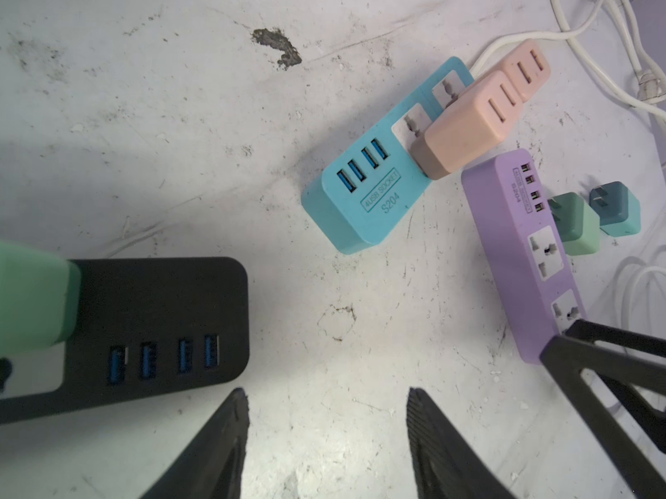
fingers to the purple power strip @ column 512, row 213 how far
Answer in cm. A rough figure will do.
Roughly 19 centimeters
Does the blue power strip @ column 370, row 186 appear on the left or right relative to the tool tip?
Right
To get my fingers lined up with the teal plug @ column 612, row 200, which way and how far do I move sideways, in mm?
Right: 301 millimeters
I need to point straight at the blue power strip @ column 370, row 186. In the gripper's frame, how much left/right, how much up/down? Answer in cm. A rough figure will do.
Right: 2 centimeters, up: 4 centimeters
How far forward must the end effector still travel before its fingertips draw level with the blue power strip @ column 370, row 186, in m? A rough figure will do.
Roughly 0.09 meters
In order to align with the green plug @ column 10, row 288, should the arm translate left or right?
Left
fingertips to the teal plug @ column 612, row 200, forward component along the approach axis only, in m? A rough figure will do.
Roughly 0.22 meters
